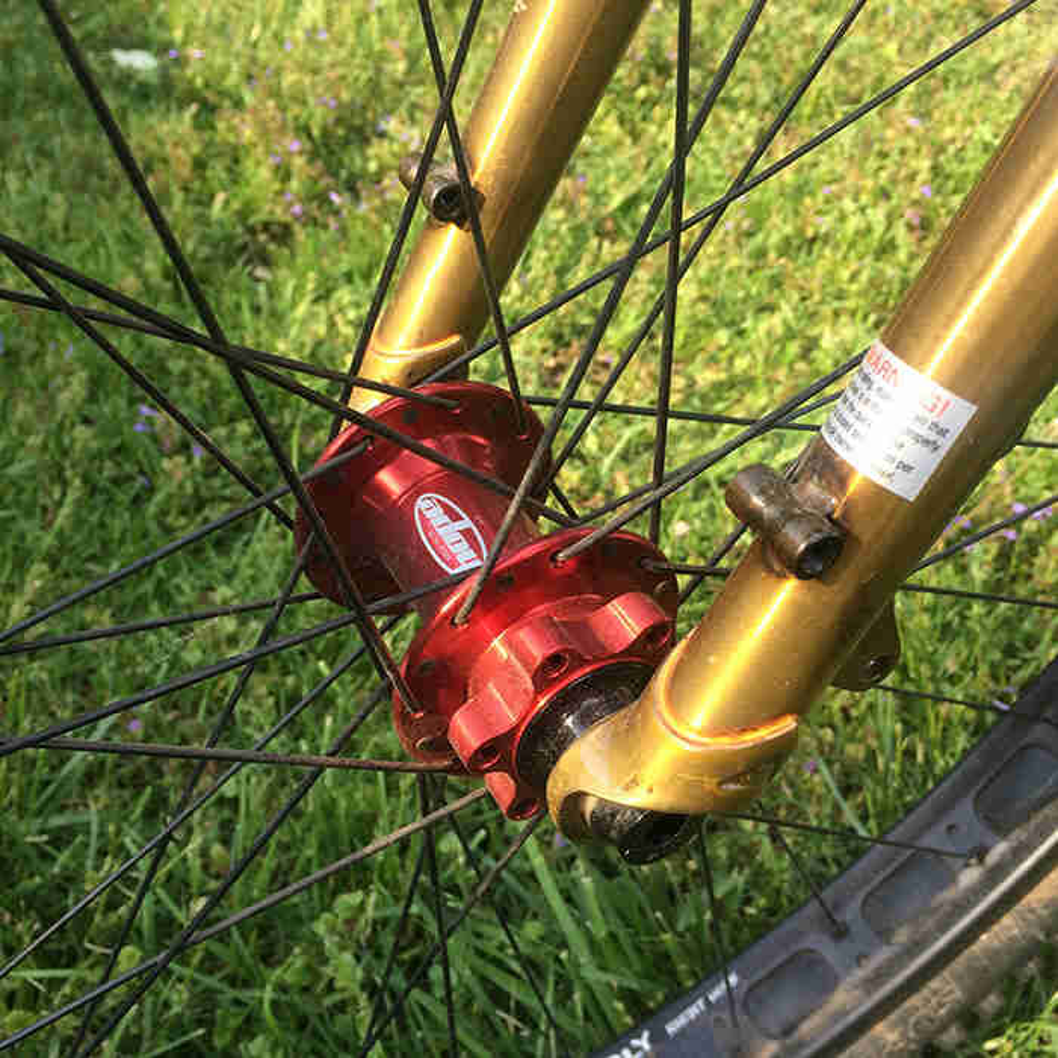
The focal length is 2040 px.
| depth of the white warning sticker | 38.1cm. |
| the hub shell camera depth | 43.5cm. |
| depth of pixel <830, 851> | 60.8cm. |
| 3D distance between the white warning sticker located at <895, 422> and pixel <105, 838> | 32.1cm. |
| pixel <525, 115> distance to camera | 46.3cm. |
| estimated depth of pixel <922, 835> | 55.5cm. |
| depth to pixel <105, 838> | 60.9cm. |
